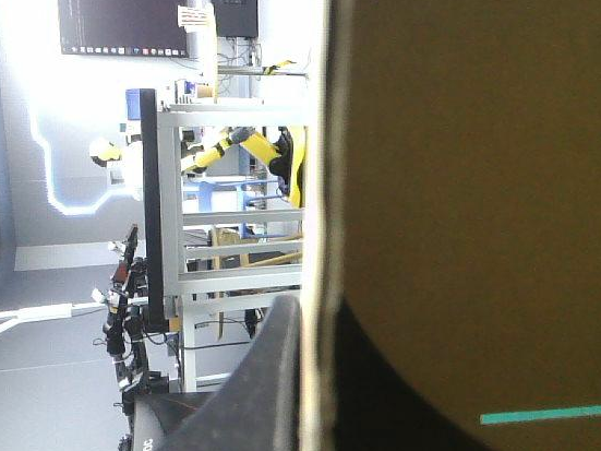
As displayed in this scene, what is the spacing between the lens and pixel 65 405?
342.3 centimetres

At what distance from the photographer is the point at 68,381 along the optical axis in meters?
3.636

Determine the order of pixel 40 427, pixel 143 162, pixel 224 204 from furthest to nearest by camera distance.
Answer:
pixel 224 204, pixel 40 427, pixel 143 162

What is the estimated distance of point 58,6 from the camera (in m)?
5.164

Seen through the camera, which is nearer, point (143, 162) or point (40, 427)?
point (143, 162)

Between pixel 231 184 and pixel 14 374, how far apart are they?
2.187m

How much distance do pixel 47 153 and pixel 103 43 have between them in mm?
1249

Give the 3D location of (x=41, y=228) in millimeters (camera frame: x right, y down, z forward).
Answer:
(-2678, 28, 5672)

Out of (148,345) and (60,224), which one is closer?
(148,345)

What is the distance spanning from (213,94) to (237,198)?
5.686 feet

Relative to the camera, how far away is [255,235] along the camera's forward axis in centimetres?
476.9

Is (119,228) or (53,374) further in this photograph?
(119,228)

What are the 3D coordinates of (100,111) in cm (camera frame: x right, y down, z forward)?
(-203.2, -116.0, 547.9)

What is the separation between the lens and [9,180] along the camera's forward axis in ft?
18.041

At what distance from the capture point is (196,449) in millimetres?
67

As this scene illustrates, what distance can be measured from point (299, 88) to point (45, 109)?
9.623 feet

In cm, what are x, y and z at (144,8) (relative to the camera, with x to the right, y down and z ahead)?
(-155.5, -217.0, 530.8)

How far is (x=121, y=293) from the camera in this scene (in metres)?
1.892

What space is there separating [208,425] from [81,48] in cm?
592.2

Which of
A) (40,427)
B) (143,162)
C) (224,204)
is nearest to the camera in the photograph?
(143,162)

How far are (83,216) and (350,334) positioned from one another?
6065 mm

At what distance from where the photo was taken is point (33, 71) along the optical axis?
528.6cm

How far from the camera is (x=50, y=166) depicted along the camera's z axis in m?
5.529
